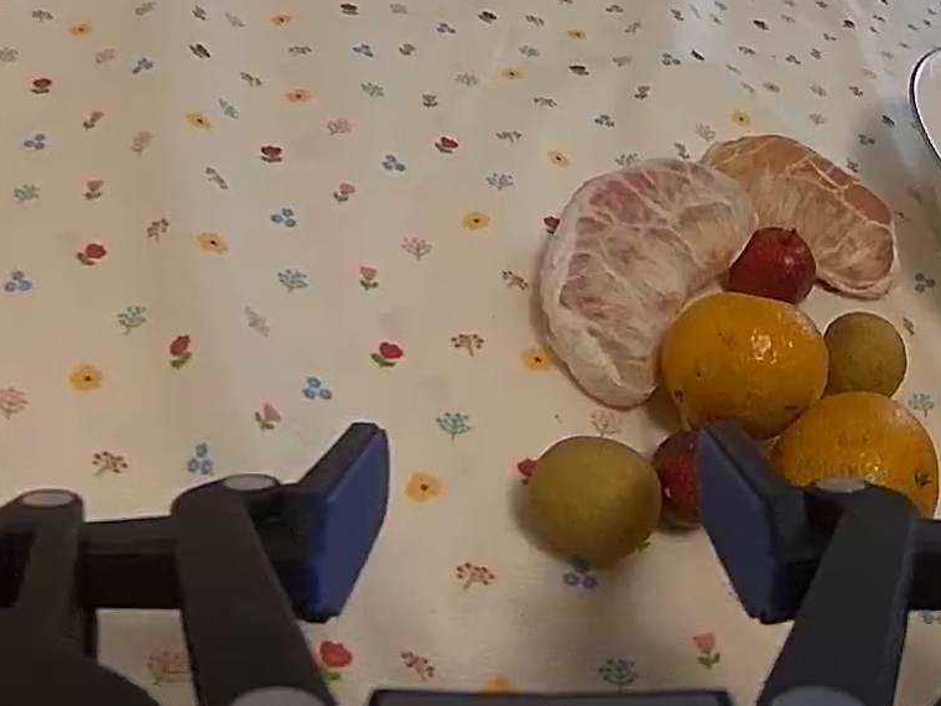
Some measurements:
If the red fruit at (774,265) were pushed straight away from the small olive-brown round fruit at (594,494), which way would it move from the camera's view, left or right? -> right
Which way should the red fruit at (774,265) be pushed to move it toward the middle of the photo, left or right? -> left
